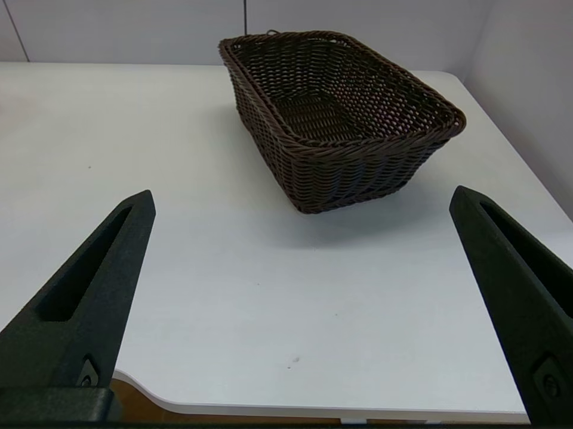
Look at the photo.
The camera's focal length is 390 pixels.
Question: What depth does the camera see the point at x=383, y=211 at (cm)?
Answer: I'd estimate 41.9 cm.

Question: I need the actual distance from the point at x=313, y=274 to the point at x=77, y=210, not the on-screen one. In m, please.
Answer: Just about 0.260 m.

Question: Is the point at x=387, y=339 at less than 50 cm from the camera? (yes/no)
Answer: Yes.

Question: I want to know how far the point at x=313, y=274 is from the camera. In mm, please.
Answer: It's about 346 mm away.

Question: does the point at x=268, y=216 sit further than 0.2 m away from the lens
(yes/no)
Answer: Yes.

